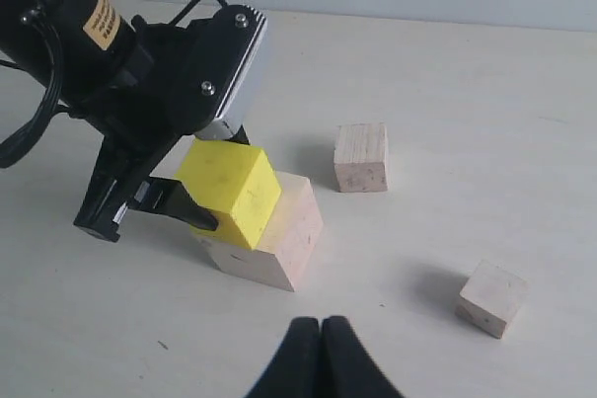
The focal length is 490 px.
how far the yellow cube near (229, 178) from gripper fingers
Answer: 26.0 centimeters.
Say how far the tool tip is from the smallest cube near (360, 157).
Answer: 36.0 centimeters.
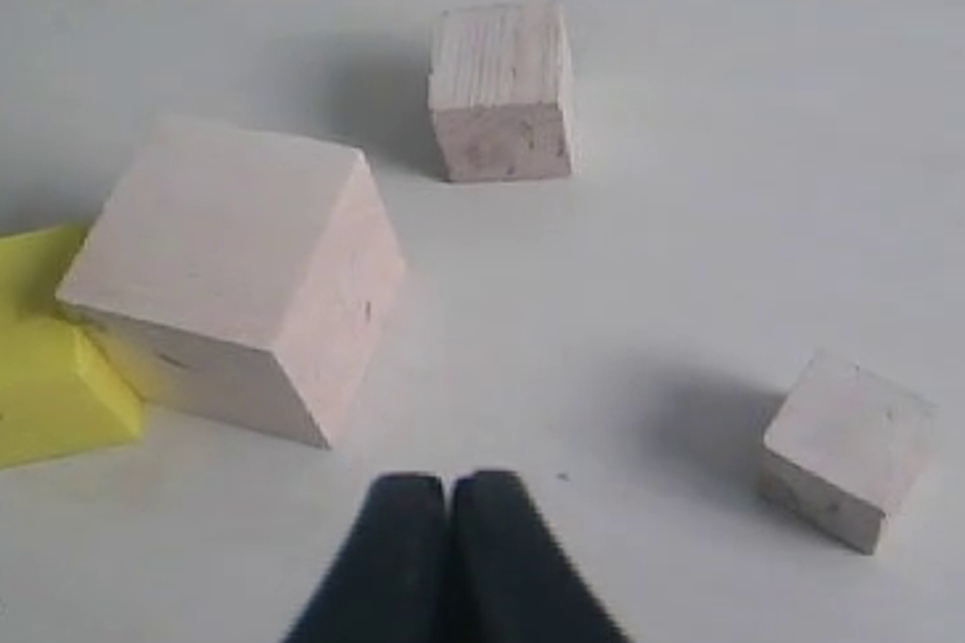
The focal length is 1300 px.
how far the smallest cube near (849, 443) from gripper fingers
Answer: 29.6 centimeters.
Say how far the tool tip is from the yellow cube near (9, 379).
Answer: 34.5 centimeters.
